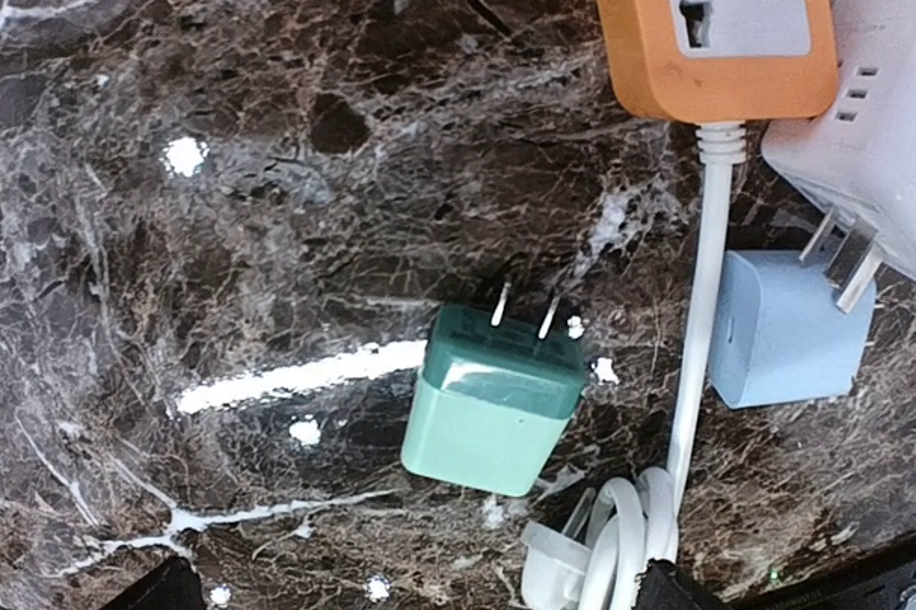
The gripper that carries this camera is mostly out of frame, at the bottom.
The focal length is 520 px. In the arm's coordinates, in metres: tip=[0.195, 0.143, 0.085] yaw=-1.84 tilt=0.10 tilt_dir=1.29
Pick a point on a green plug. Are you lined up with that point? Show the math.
Green plug: at (498, 385)
Where the gripper would land: (438, 447)
Gap right in the image ≈ 0.014 m
Gap up in the image ≈ 0.020 m
Image right, in the arm's axes = (cos(yaw), sin(yaw)) = (cos(-1.84), sin(-1.84)) = (-0.266, -0.964)
Image up, in the arm's axes = (-sin(yaw), cos(yaw)) = (0.964, -0.266)
Move = gap right × image right + gap up × image up = 0.014 × (-0.266, -0.964) + 0.020 × (0.964, -0.266) = (0.016, -0.019) m
New position = tip + move = (0.195, 0.143) + (0.016, -0.019) = (0.211, 0.124) m
Length of the move = √(0.016² + (-0.019)²) = 0.025 m
Lined up (within 0.02 m)? 0.025 ≥ 0.02, so no
